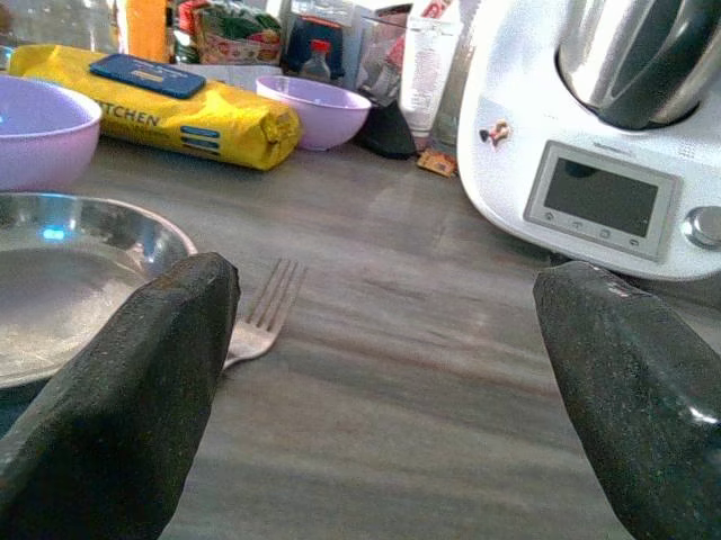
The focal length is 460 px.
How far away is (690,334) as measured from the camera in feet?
0.217

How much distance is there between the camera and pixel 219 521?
0.149 m

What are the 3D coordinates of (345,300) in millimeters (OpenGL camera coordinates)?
(-9, -24, -278)

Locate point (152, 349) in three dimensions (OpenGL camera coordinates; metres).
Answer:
(-0.029, -0.012, -0.063)

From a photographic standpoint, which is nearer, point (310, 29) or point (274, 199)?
point (274, 199)

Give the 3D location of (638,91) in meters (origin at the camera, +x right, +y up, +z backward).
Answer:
(0.240, 0.146, -0.388)

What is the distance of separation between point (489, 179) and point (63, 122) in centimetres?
33.5

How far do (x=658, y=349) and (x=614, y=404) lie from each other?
0.012 m

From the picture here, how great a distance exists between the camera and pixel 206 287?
82 mm

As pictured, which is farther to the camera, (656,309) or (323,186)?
(323,186)

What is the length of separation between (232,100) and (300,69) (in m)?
0.227

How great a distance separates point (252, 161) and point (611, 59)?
33.3cm

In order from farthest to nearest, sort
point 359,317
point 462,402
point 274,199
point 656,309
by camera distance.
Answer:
point 274,199 → point 359,317 → point 462,402 → point 656,309

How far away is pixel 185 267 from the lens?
0.287 ft

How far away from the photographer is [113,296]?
0.227 metres

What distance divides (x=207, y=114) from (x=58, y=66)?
0.450 feet

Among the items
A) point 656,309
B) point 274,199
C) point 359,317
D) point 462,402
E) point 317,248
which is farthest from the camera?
point 274,199

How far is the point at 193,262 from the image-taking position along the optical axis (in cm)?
9.1

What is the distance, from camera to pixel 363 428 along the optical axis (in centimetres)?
19.6

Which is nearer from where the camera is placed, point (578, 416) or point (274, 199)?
point (578, 416)

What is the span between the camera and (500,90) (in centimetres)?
42.6

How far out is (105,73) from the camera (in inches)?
15.85

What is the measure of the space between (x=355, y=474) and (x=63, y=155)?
23.8 cm
